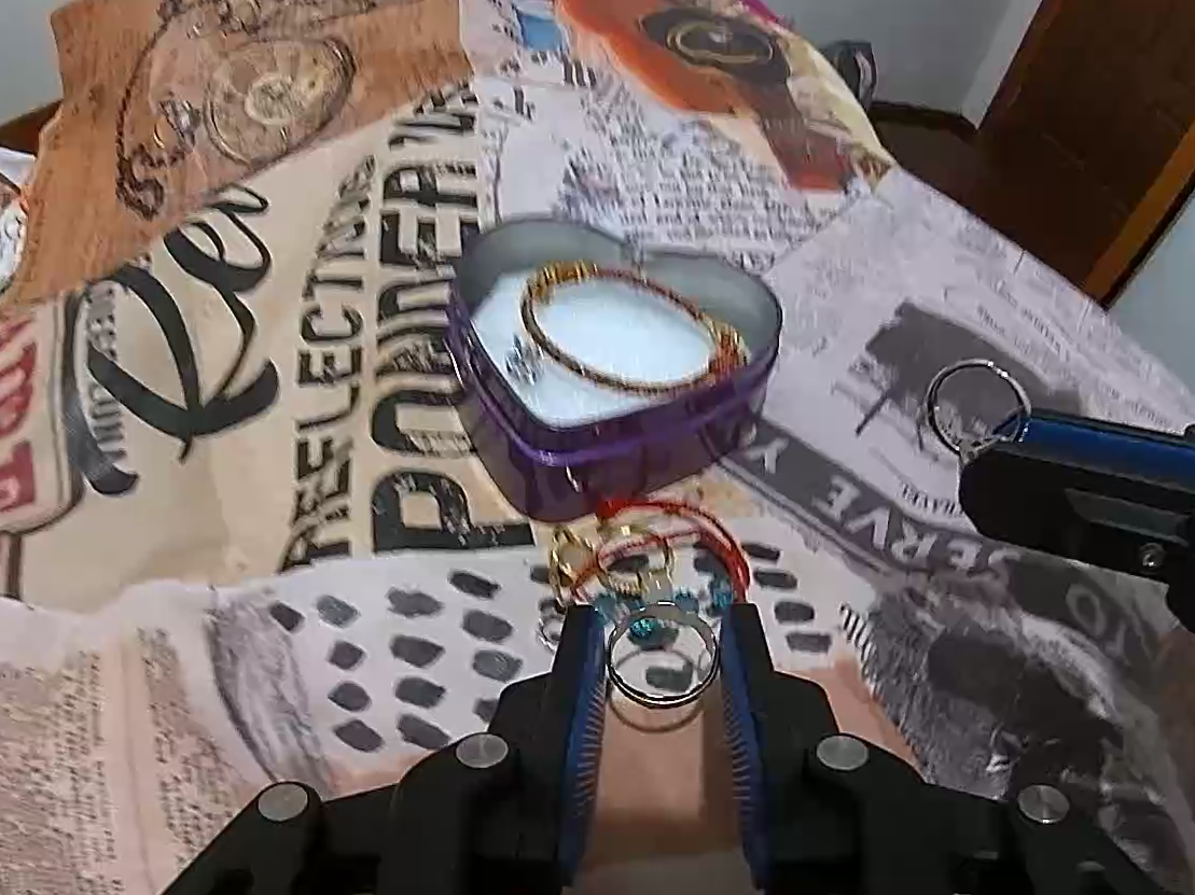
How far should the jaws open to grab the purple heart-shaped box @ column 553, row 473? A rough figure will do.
roughly 9cm
